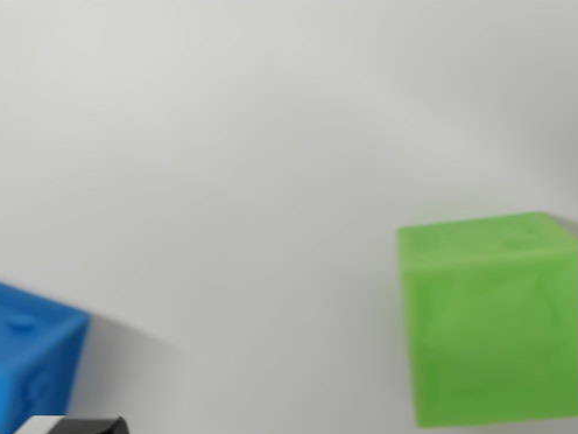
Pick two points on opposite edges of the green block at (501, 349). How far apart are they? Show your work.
Physical span: about 7.1 cm
Edges: (489, 219), (509, 421)
Span in the image = sqrt((509 - 489)^2 + (421 - 219)^2) = 203 px
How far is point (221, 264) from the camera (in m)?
0.227
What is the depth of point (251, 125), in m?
0.212
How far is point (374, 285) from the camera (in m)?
0.228
